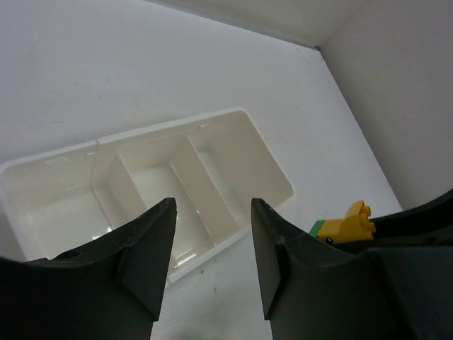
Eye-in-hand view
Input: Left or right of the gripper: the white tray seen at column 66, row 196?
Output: left
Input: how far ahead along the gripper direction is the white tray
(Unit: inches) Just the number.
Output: 3.4
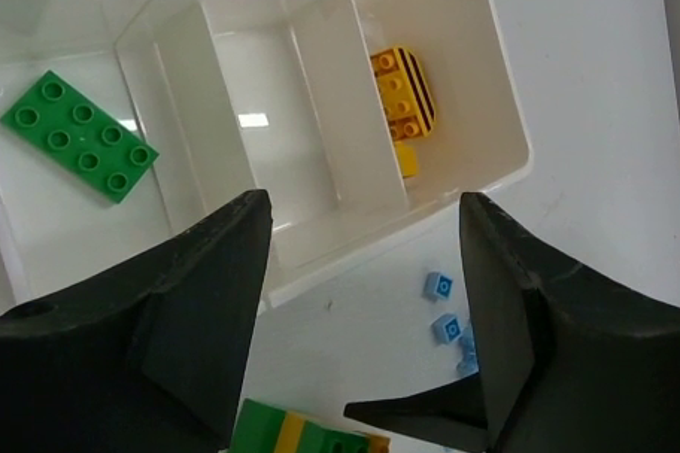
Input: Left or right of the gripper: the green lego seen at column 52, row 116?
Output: left
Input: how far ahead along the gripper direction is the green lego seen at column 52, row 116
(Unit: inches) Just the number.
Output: 3.7
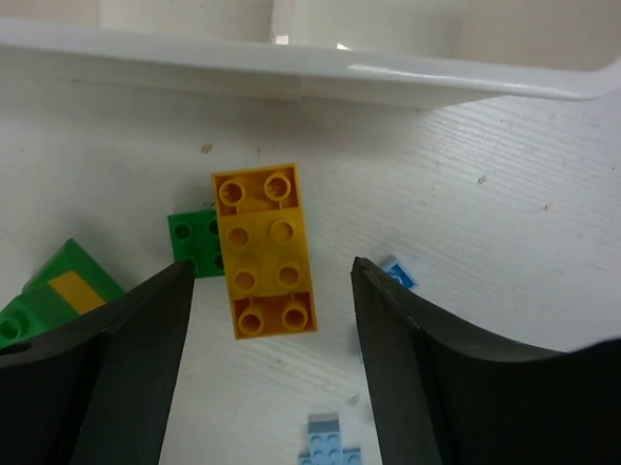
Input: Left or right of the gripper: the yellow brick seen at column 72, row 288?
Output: left
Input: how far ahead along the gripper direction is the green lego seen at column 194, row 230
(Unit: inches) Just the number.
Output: 1.3
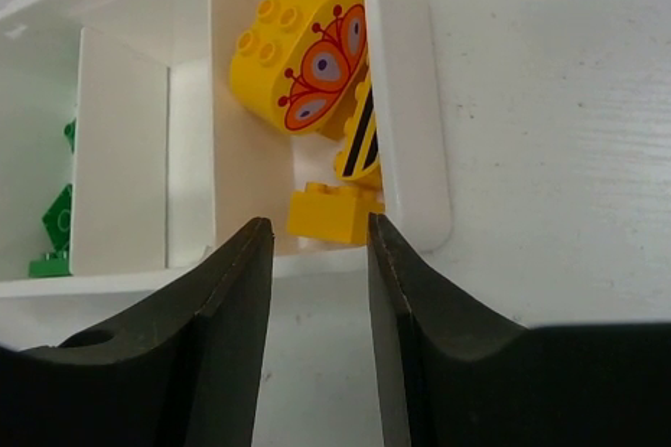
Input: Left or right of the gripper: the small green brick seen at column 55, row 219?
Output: left
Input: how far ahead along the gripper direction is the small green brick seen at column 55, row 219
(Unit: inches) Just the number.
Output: 4.3
